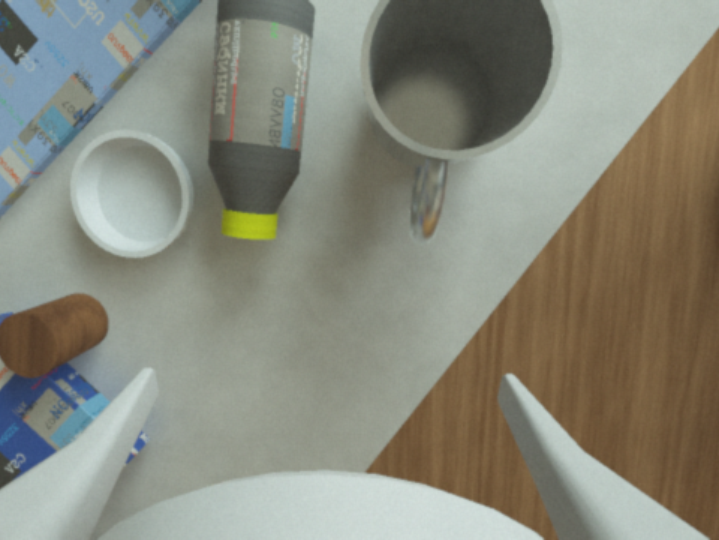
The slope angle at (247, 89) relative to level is 1 degree.
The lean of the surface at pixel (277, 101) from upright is 53 degrees.
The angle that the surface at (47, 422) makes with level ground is 11 degrees.
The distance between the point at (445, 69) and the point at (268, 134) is 10 centimeters.
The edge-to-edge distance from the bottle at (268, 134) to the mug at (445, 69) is 3 centimeters.
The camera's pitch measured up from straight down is 11 degrees.
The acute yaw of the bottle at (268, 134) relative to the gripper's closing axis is 84 degrees.
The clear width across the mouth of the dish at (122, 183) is 7 centimeters.
